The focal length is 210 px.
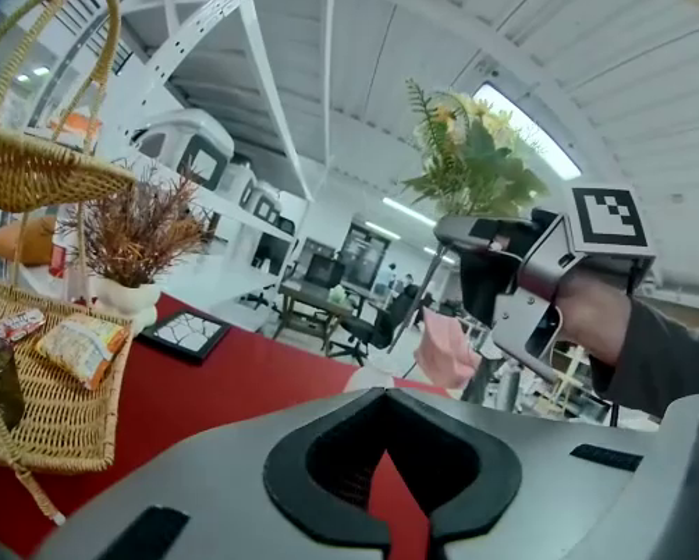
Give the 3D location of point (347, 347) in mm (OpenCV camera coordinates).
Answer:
(-32, 738, 2242)

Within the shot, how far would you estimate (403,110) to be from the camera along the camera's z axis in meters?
2.071

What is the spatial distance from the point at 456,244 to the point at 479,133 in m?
0.127

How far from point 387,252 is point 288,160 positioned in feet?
12.422

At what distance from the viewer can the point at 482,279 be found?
0.576 feet

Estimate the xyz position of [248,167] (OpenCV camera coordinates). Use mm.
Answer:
(-501, -540, 929)

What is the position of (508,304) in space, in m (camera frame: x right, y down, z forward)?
(0.115, 0.018, 0.126)

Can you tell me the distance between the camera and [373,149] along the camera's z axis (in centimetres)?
314.6

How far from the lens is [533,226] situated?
126mm

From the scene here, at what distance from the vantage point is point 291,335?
7.919 ft

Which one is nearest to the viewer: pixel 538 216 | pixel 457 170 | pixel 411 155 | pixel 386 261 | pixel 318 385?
pixel 538 216

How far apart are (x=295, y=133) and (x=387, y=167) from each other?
2407 millimetres

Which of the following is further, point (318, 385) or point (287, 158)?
point (287, 158)

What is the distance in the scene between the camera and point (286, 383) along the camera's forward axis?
333 millimetres

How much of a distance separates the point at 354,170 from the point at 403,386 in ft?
14.993

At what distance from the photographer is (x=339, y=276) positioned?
2.843m

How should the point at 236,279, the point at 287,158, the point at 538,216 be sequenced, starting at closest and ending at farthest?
the point at 538,216 < the point at 287,158 < the point at 236,279

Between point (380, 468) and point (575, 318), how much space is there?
0.883 feet

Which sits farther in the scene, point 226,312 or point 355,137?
point 355,137

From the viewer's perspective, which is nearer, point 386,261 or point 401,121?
point 401,121

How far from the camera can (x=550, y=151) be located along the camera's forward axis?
1.107 meters

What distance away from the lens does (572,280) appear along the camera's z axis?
0.309 ft

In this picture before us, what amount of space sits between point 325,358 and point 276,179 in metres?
1.628
